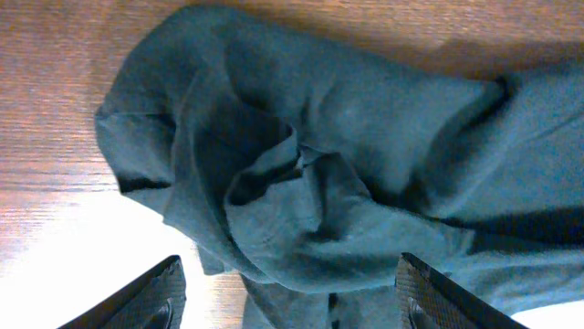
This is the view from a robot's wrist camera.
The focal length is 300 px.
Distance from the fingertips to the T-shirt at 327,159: 9.9 cm.
